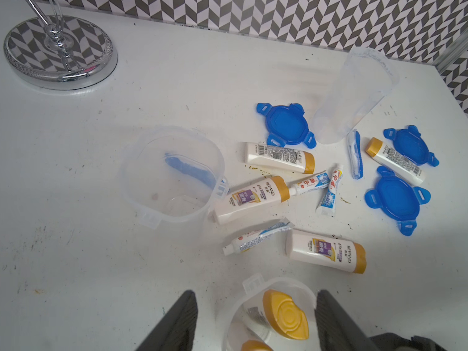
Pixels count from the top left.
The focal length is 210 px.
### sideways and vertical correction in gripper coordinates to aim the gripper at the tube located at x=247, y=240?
Right by 0.1 in / down by 4.5 in.

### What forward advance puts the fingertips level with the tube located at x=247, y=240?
Roughly 6.3 in.

